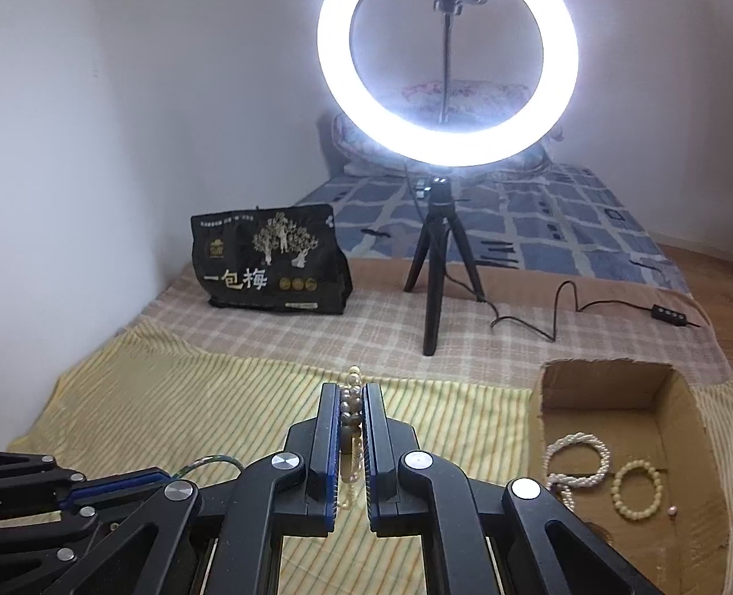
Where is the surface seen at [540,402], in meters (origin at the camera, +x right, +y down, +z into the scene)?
(0.140, 0.083, 0.244)

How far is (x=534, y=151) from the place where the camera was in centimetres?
91.5

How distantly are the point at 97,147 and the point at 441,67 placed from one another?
50.7cm

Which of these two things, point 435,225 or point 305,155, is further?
point 305,155

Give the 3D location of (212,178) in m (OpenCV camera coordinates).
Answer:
(-0.326, -0.257, 0.659)

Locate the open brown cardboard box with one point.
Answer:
(696, 436)

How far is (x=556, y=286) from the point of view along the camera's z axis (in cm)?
48.4

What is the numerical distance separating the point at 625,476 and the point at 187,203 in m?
0.789

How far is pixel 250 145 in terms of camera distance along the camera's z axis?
0.759m

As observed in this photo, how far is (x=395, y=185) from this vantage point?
102.8 centimetres

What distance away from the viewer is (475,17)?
23.2 cm

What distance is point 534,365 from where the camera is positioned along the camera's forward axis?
363 mm

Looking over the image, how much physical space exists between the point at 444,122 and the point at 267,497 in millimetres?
347

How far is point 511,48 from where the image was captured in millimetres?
239

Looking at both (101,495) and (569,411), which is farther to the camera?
(569,411)

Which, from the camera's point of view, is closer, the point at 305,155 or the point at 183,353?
the point at 183,353

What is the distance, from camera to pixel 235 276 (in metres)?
0.478

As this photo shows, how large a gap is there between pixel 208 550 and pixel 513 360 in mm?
377
